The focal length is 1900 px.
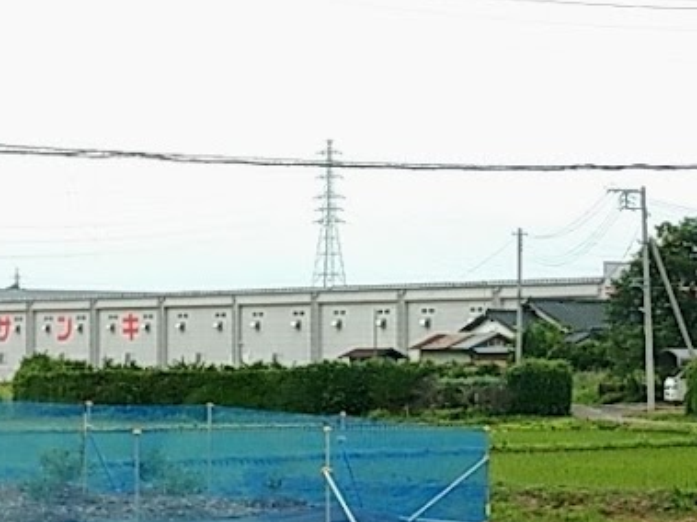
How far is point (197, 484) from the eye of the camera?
77.6ft

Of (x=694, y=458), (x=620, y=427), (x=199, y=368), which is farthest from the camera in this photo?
(x=199, y=368)

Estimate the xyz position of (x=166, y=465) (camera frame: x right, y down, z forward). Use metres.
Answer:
(-2.27, 2.57, 23.97)

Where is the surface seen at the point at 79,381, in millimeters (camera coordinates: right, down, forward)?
(-9792, 4411, 70345)

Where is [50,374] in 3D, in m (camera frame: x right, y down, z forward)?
(-11.25, 4.29, 72.89)

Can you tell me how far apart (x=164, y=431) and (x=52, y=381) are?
4732 cm

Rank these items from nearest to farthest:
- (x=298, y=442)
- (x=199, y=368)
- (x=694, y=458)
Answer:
(x=298, y=442) < (x=694, y=458) < (x=199, y=368)

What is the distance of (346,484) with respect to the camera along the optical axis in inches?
909

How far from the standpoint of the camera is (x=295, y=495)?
2284cm

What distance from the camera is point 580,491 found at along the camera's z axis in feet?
107

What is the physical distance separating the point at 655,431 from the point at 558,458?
14686 mm

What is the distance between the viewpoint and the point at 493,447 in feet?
161

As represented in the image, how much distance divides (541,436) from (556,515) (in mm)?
26874

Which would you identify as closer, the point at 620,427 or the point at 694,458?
the point at 694,458

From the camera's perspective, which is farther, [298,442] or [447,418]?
[447,418]

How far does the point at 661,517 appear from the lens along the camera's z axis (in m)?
28.9

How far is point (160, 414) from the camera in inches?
1472

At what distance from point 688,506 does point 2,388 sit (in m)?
51.5

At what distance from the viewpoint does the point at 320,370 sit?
6900cm

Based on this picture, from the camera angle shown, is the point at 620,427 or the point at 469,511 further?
the point at 620,427

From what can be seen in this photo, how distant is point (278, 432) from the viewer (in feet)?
75.4

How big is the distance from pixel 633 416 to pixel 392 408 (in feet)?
33.1

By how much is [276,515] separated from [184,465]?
6.32ft
